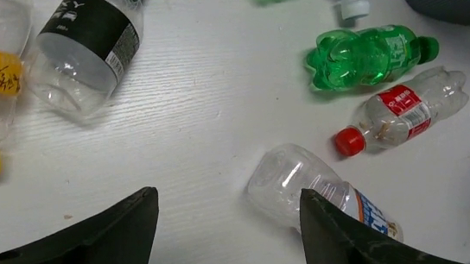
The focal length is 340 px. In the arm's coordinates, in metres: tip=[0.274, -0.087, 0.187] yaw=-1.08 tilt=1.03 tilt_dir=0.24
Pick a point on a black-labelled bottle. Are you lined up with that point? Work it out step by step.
Black-labelled bottle: at (78, 61)
Where the gripper would land if lowered vertically: (161, 192)
Offset right in the picture ≈ -0.070 m
Offset up in the picture ≈ 0.091 m
Picture right, in the arm's axes = (cos(yaw), sin(yaw)) = (cos(-1.08), sin(-1.08)) = (0.471, -0.882)
Picture up, in the arm's axes = (-sin(yaw), cos(yaw)) = (0.882, 0.471)
Move = offset right × picture right + offset up × picture up = -0.070 × (0.471, -0.882) + 0.091 × (0.882, 0.471) = (0.047, 0.105) m
Goal = tip + move = (0.274, -0.087) + (0.047, 0.105) = (0.321, 0.018) m
Length of the move = √(0.047² + 0.105²) = 0.115 m
Lined up (within 0.02 m)? 0.115 ≥ 0.02, so no
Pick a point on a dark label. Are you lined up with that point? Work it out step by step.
Dark label: at (84, 18)
Where the gripper would land if lowered vertically: (161, 192)
Offset right in the picture ≈ -0.068 m
Offset up in the picture ≈ 0.123 m
Picture right, in the arm's axes = (cos(yaw), sin(yaw)) = (cos(-1.08), sin(-1.08)) = (0.471, -0.882)
Picture up, in the arm's axes = (-sin(yaw), cos(yaw)) = (0.882, 0.471)
Move = offset right × picture right + offset up × picture up = -0.068 × (0.471, -0.882) + 0.123 × (0.882, 0.471) = (0.076, 0.118) m
Goal = tip + move = (0.274, -0.087) + (0.076, 0.118) = (0.350, 0.031) m
Length of the move = √(0.076² + 0.118²) = 0.140 m
Lined up (within 0.02 m)? 0.140 ≥ 0.02, so no
